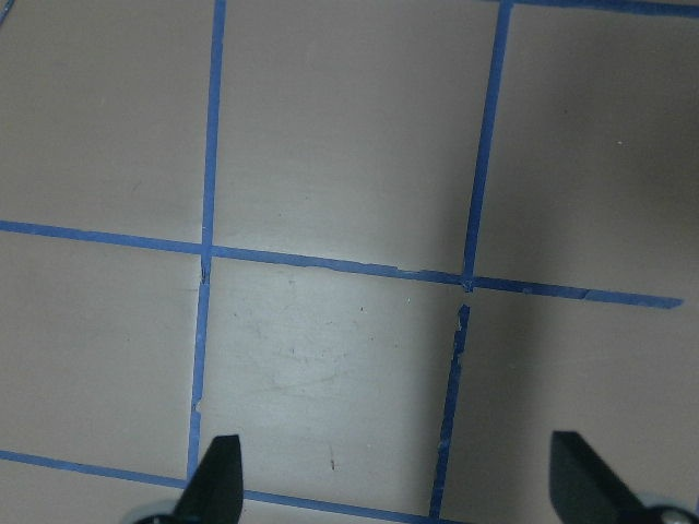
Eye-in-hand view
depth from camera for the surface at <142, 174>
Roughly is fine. 46 centimetres
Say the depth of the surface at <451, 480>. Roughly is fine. 47 centimetres
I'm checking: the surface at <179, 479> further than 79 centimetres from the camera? no
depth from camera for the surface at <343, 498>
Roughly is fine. 48 centimetres
